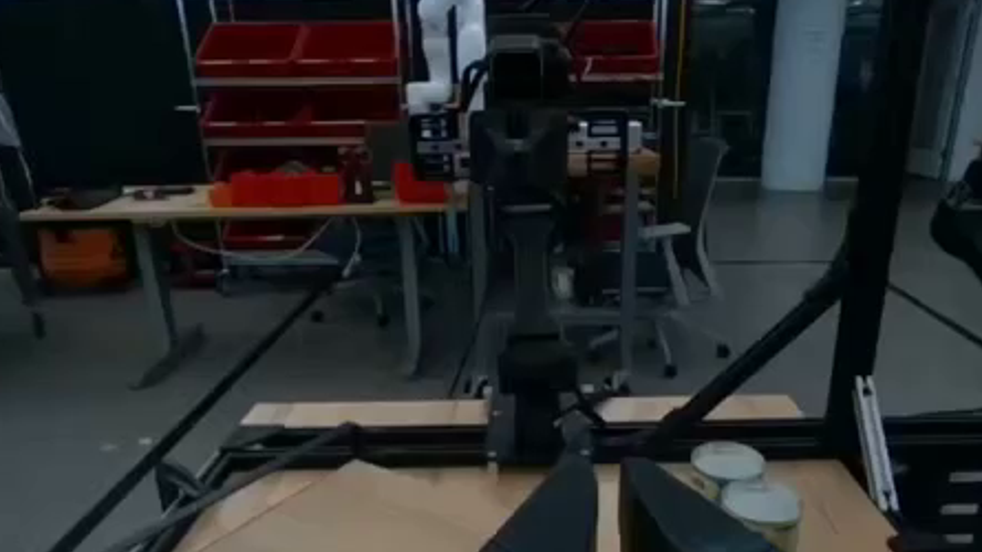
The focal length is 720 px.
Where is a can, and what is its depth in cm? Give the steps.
Location: (729, 464)
Edges: (694, 471), (762, 471)
Size in the image = 762 − 694 = 68 px
Actual size ≈ 6.1 cm
Distance = focal length × actual size ÷ size in the image = 720 × 6.1 ÷ 68 = 64.6 cm
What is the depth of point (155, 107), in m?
3.809
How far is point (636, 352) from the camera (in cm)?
328.2
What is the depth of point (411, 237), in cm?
299.6
